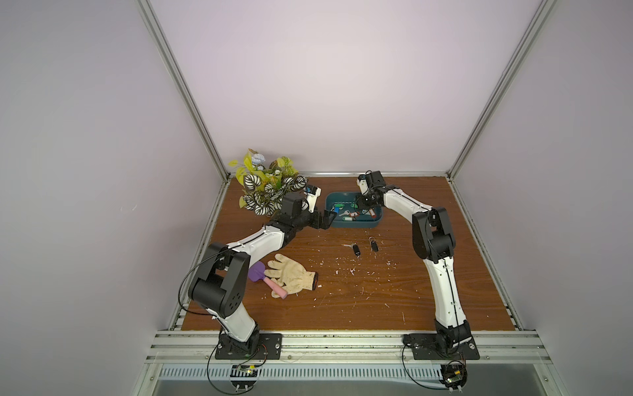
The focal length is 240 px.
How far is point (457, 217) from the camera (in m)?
1.104
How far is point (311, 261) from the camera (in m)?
0.942
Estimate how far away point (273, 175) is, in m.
0.969
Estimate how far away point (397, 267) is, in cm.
92.4
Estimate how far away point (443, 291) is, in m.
0.644
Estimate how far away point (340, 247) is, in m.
0.981
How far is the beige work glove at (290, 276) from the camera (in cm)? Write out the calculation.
True size ~ 20.4 cm
Edge pixels: (267, 264), (314, 289)
Size in the image = sqrt((314 - 267)**2 + (289 - 264)**2) = 53 px
Depth = focal length * true size / size in the image = 240 * 20.4 / 53 = 92.4 cm
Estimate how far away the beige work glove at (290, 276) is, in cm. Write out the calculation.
True size ~ 10.0 cm
Edge pixels: (284, 289), (297, 264)
Size in the image = sqrt((297 - 284)**2 + (289 - 264)**2) = 28 px
Depth = focal length * true size / size in the image = 240 * 10.0 / 28 = 85.7 cm
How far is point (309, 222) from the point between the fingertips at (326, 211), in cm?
12.3
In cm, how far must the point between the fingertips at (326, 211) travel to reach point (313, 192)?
13.0
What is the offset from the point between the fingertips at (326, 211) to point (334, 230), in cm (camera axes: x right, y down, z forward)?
3.5, 8.8, 11.1
